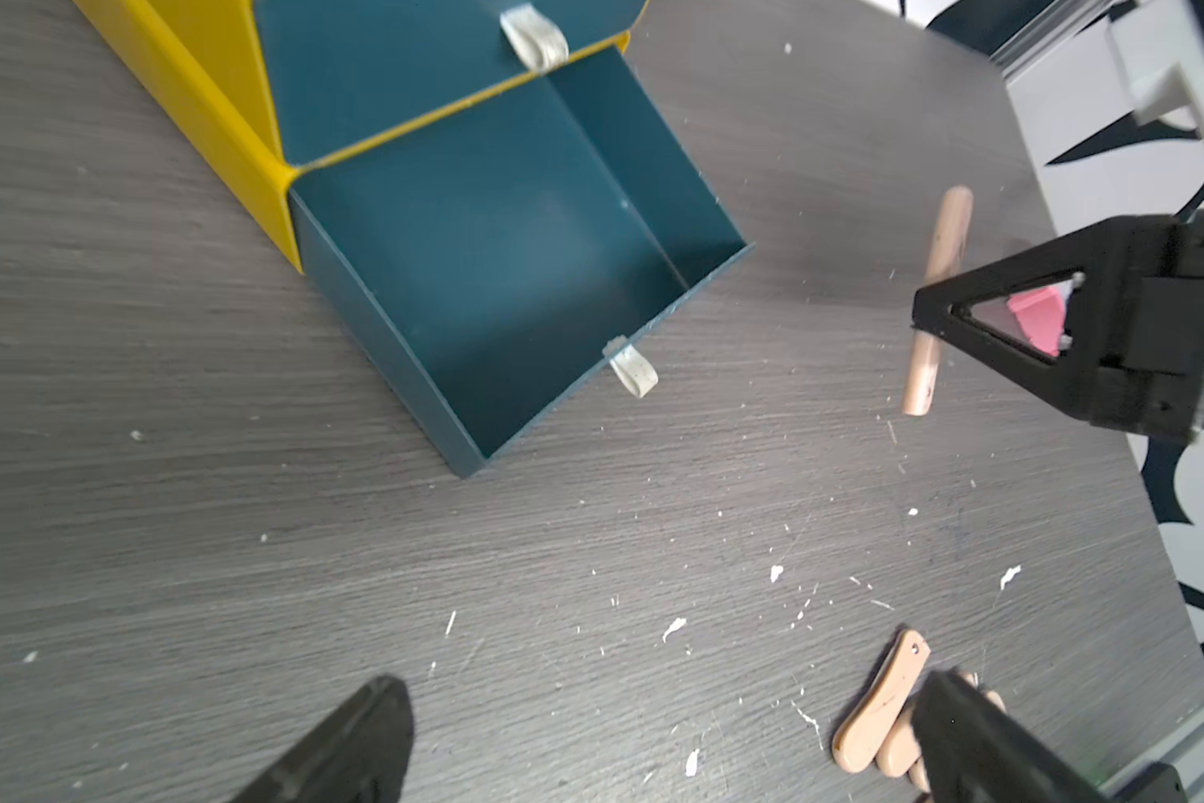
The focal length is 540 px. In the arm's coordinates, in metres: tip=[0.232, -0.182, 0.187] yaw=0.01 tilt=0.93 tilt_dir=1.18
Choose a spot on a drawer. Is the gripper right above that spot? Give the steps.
Drawer: pixel (509, 238)
Where the gripper would land: (469, 657)
Offset right in the picture ≈ -0.003 m
Offset up in the picture ≈ 0.201 m
Picture right, in the arm's axes = (cos(yaw), sin(yaw)) = (cos(0.01), sin(0.01)) = (1.000, 0.010)
Picture up, in the arm's axes = (-sin(yaw), cos(yaw)) = (-0.010, 1.000)
Move = offset right × picture right + offset up × picture up = -0.003 × (1.000, 0.010) + 0.201 × (-0.010, 1.000) = (-0.005, 0.201) m
Goal = tip + move = (0.232, -0.182) + (-0.005, 0.201) = (0.227, 0.019) m
Length of the move = √((-0.005)² + 0.201²) = 0.201 m
Lined up (within 0.02 m)? 0.201 ≥ 0.02, so no
